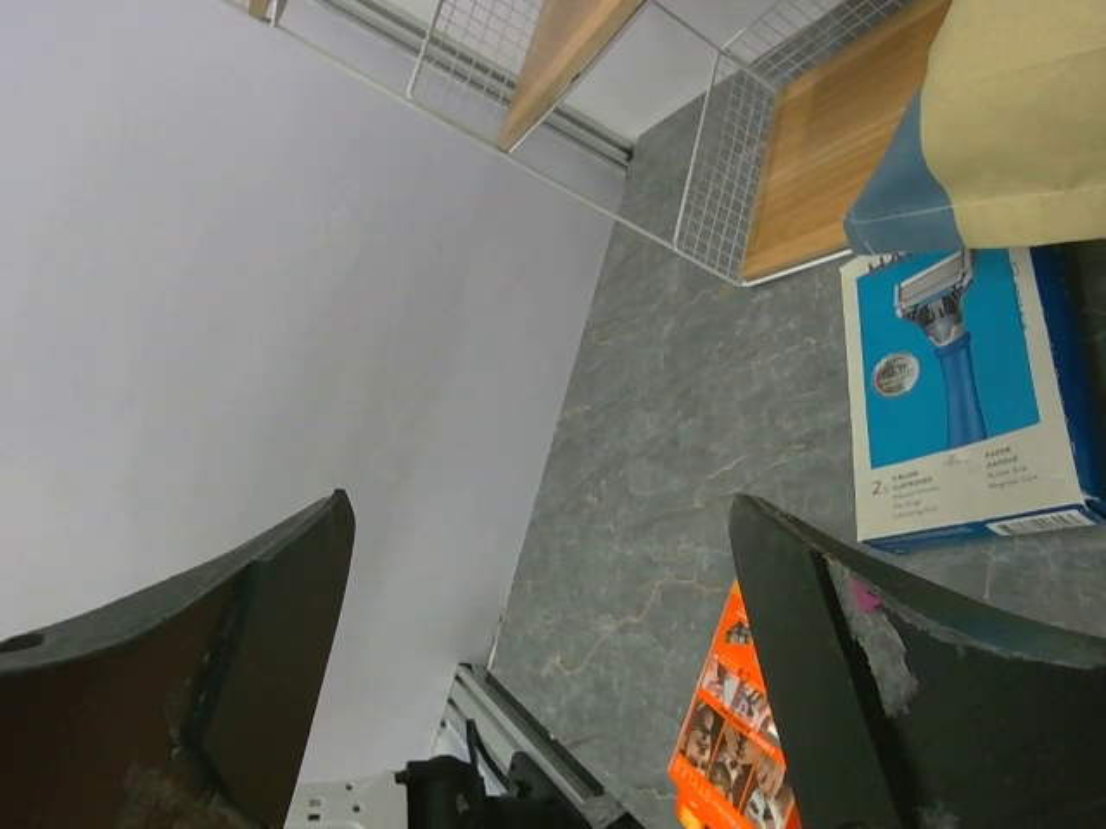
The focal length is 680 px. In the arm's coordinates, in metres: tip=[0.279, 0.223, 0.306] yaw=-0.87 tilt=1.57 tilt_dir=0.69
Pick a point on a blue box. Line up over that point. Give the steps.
Blue box: at (970, 392)
Going straight down, the gripper lands: right of the image
Offset right in the image ≈ 0.006 m, ignoring height (the point only appears left of the landing spot because of the viewpoint)
Offset up in the image ≈ 0.150 m
Image right, in the arm's axes = (cos(yaw), sin(yaw)) = (cos(-0.87), sin(-0.87)) = (0.645, -0.764)
Image up, in the arm's axes = (-sin(yaw), cos(yaw)) = (0.764, 0.645)
Move = offset right × image right + offset up × image up = 0.006 × (0.645, -0.764) + 0.150 × (0.764, 0.645) = (0.118, 0.092) m
Goal = tip + move = (0.279, 0.223) + (0.118, 0.092) = (0.397, 0.315) m
Distance to move = √(0.118² + 0.092²) = 0.150 m
Lined up to begin with (within 0.02 m)? 0.150 ≥ 0.02, so no
